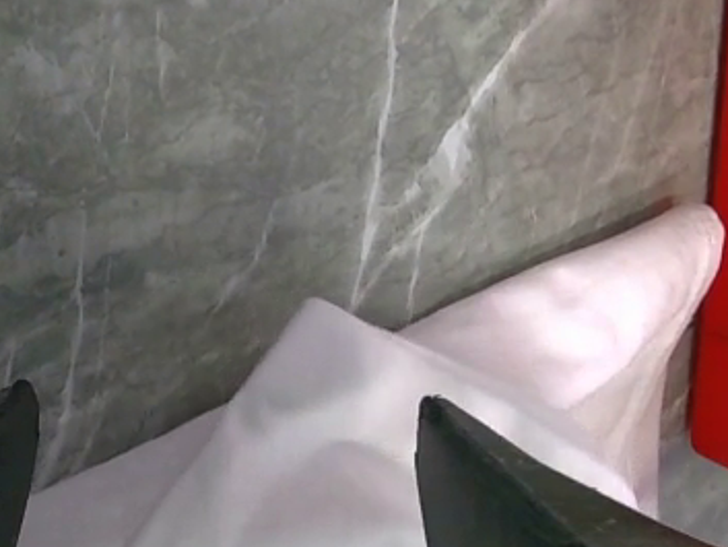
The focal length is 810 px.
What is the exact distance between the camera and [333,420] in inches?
7.23

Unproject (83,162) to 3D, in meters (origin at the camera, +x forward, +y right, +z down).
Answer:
(0.160, -0.057, -0.023)

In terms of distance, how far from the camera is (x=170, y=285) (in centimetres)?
17.9

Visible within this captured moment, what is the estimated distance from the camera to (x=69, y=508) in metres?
0.161

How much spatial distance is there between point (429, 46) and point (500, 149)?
41 millimetres

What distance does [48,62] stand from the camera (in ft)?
0.496

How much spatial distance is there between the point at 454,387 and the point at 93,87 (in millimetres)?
110

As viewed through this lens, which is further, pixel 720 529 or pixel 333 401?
pixel 720 529

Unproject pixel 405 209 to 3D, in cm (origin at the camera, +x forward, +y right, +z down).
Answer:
(22.1, 1.0, -1.7)

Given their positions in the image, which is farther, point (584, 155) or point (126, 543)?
point (584, 155)

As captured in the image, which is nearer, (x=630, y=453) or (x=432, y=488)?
(x=432, y=488)

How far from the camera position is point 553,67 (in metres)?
0.247

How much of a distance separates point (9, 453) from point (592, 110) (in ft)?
0.673

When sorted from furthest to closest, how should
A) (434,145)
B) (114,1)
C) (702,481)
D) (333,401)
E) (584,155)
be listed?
(702,481), (584,155), (434,145), (333,401), (114,1)

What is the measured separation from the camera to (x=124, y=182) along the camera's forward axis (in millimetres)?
167

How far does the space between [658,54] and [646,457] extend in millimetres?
152

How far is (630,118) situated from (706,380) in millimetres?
119

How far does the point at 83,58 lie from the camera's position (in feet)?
0.511

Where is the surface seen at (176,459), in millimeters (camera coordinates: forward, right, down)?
(176, -42, 42)

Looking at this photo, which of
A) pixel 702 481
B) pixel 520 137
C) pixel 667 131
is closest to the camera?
pixel 520 137

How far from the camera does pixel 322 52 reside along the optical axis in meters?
0.193

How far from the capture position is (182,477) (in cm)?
17.4

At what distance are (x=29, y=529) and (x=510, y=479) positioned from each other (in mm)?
105
